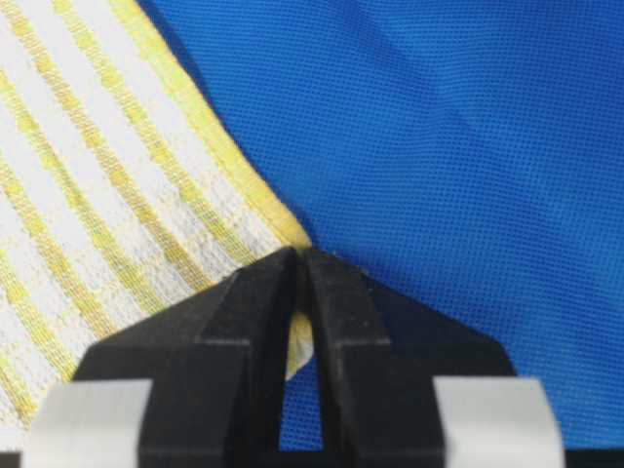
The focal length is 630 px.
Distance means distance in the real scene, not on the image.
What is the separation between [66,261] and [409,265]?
89 mm

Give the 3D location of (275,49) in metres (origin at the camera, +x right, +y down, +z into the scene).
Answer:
(-0.009, -0.052, 0.169)

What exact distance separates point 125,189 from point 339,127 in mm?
59

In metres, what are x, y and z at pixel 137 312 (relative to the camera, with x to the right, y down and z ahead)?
(-0.044, 0.018, 0.164)

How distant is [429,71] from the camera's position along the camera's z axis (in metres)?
0.17

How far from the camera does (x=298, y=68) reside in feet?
0.55

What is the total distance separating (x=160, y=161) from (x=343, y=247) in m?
0.06

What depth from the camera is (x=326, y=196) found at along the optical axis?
16.2 cm

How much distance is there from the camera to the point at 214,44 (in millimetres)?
171

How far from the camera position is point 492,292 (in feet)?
0.51

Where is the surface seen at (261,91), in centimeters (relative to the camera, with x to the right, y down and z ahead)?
(-1.2, -4.0, 16.8)

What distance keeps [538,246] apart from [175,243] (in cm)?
9.3

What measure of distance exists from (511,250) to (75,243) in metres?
0.11

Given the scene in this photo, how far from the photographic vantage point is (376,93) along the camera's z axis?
0.17 meters

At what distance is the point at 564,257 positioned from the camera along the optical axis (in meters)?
0.16

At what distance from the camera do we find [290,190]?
0.16 meters

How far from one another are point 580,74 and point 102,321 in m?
0.14

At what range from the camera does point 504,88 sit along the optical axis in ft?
0.54
